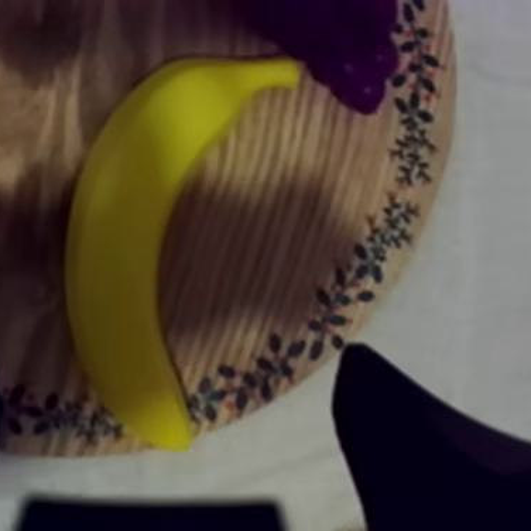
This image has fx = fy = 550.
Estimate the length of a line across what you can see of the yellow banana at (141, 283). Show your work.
True size ≈ 12.2 cm
Edge pixels: (105, 407), (209, 59)
Apparent size = √((209 − 105)² + (407 − 59)²) = 363 px
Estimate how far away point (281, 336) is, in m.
0.21
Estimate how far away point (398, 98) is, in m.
0.20
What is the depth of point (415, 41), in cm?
19.7
